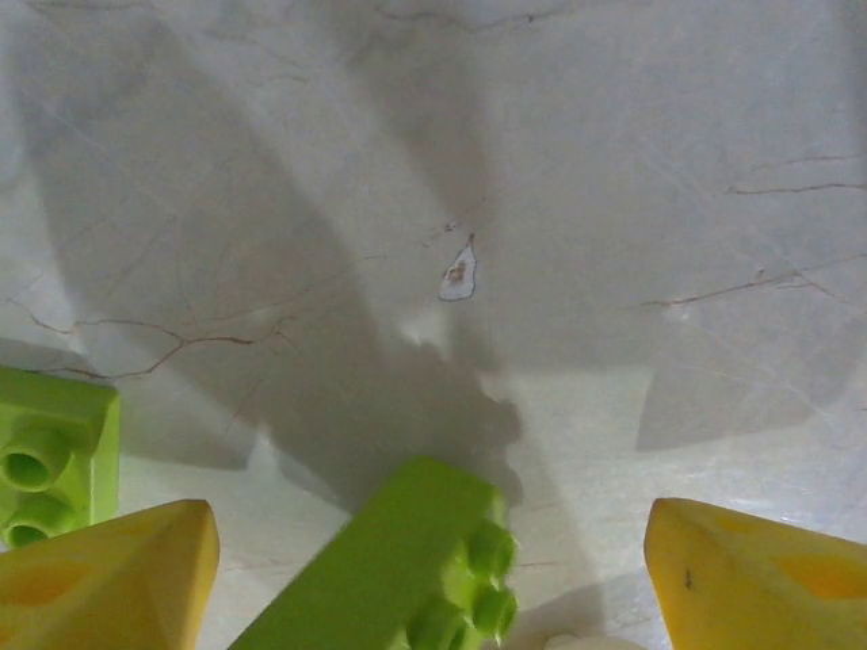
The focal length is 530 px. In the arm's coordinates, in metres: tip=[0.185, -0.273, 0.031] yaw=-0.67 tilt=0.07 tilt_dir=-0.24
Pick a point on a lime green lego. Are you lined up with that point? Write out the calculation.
Lime green lego: pixel (411, 576)
Where the gripper would land: (430, 528)
Offset right in the image ≈ -0.004 m
Offset up in the image ≈ 0.002 m
Image right, in the arm's axes = (cos(yaw), sin(yaw)) = (cos(-0.67), sin(-0.67)) = (0.784, -0.621)
Image up, in the arm's axes = (-sin(yaw), cos(yaw)) = (0.621, 0.784)
Move = offset right · image right + offset up · image up = -0.004 · (0.784, -0.621) + 0.002 · (0.621, 0.784) = (-0.002, 0.004) m
Target = tip + move = (0.185, -0.273) + (-0.002, 0.004) = (0.183, -0.269) m
Distance to move = √((-0.002)² + 0.004²) = 0.004 m
Lined up (within 0.02 m)? 0.004 < 0.02, so yes
